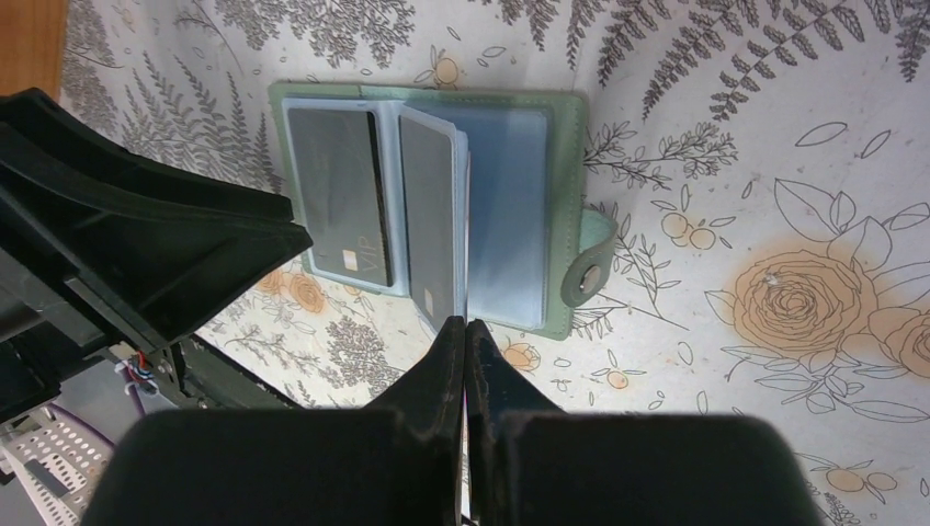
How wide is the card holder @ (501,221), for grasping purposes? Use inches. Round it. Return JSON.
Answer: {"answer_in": 4}
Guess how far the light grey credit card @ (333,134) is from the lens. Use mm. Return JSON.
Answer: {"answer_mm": 216}
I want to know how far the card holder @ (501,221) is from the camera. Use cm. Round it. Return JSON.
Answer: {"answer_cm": 19}
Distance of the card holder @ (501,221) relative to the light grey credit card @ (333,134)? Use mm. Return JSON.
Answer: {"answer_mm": 89}
